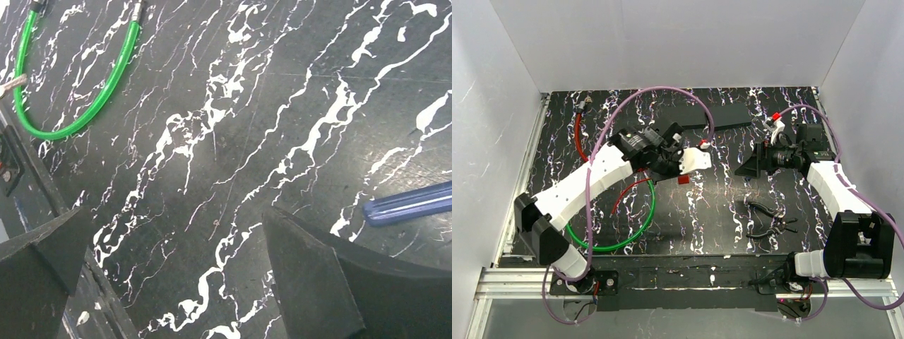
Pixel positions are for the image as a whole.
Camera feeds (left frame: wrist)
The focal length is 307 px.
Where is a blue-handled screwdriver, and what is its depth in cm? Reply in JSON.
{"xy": [421, 201], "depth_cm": 20.1}
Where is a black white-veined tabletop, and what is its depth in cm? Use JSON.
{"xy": [276, 105], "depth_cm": 27.8}
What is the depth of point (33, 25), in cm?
57.1
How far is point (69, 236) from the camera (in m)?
0.124
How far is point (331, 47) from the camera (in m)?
0.255
